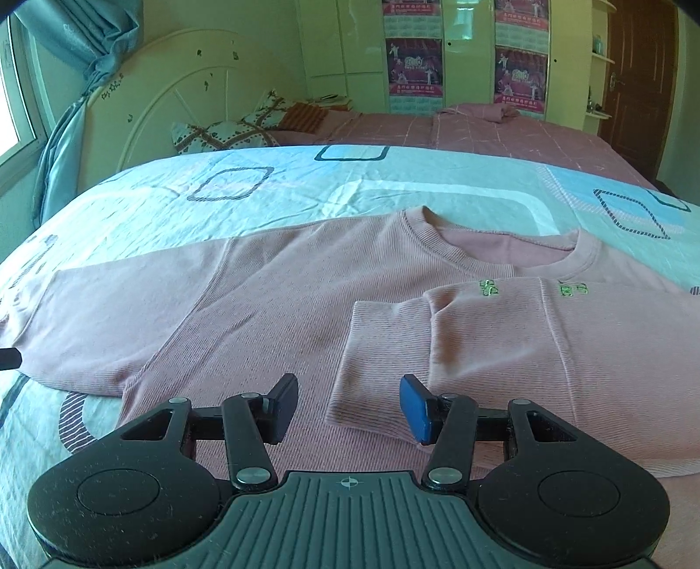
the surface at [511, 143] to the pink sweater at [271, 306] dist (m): 1.290
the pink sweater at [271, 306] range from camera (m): 0.235
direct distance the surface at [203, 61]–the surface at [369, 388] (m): 1.458
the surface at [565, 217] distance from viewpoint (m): 0.297
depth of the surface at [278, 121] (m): 1.360
